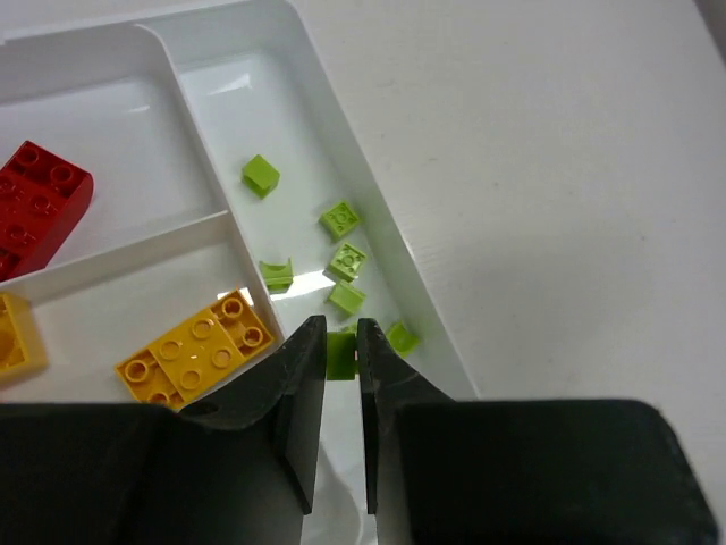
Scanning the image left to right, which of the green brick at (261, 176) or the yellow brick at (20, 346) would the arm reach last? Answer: the green brick
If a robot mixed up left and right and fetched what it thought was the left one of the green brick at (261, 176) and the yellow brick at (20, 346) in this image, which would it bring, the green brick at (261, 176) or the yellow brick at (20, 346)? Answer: the green brick
